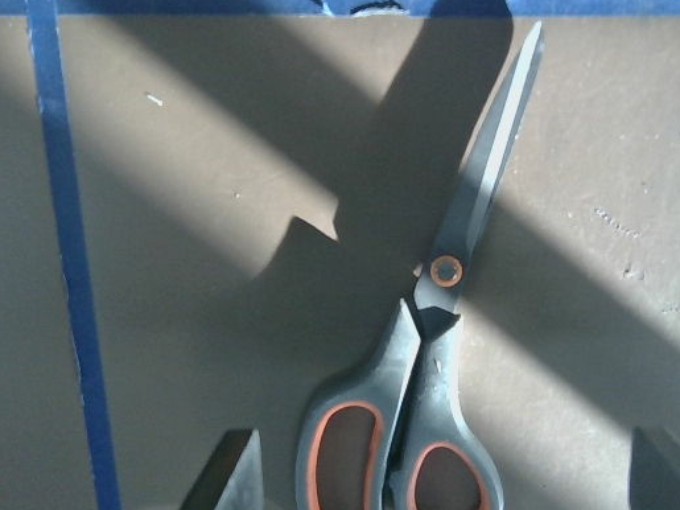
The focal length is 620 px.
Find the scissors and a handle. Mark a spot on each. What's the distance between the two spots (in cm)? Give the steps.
Scissors: at (417, 436), depth ≈ 21.3 cm
Handle: at (365, 402), depth ≈ 21.0 cm
Gap across the image ≈ 2.2 cm
Depth gap = 21.3 - 21.0 = 0.3 cm
Distance = √(gap across the image² + depth gap²) = √(2.2² + 0.3²) = 2.2 cm
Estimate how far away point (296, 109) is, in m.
0.199
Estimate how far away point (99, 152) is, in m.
0.207
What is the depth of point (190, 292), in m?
0.218
